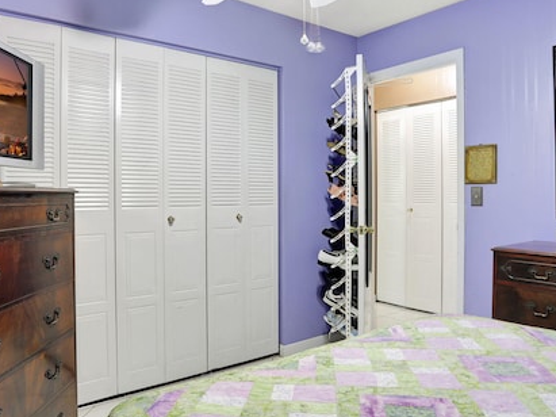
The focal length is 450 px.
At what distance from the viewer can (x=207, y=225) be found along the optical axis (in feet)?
9.95

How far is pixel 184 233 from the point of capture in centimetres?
291

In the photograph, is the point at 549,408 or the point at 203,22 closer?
the point at 549,408

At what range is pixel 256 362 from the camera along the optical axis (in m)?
3.35

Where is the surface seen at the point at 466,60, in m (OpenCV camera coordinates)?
(1.30, -1.04, 3.23)

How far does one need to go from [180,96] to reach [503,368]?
2324 millimetres

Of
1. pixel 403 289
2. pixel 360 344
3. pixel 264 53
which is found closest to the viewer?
pixel 360 344

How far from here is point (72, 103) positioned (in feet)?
7.98

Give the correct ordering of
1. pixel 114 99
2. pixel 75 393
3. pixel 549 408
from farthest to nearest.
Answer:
1. pixel 114 99
2. pixel 75 393
3. pixel 549 408

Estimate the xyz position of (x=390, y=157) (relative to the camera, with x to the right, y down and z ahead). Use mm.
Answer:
(1199, -552, 4952)

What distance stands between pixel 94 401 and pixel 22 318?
1137 millimetres

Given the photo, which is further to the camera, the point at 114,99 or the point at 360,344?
the point at 114,99

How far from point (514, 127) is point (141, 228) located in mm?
2461

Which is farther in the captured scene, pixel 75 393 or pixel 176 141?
pixel 176 141

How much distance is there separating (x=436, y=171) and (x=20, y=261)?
155 inches

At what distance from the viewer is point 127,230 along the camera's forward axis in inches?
105

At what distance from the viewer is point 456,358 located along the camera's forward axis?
1.41 m

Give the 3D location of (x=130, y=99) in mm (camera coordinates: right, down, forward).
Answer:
(-904, -666, 2659)

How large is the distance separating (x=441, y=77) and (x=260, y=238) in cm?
256

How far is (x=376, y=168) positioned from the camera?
5.07m

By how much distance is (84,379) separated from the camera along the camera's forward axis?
2489 mm

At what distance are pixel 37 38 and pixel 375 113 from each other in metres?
3.69

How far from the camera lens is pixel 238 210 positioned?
126 inches
